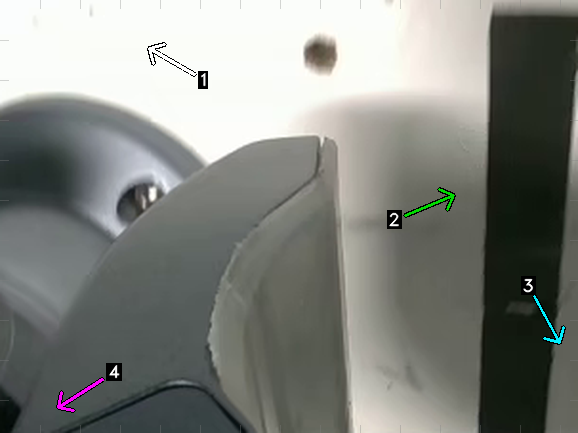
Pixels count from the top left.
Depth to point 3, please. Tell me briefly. Around 203 millimetres.
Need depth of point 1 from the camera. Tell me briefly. It's 195 millimetres away.
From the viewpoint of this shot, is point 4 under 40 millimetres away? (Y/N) N
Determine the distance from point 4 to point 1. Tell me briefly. I'd say 136 millimetres.
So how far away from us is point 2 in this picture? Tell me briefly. Roughly 191 millimetres from the viewpoint.
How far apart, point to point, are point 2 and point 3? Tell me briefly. 54 millimetres or so.
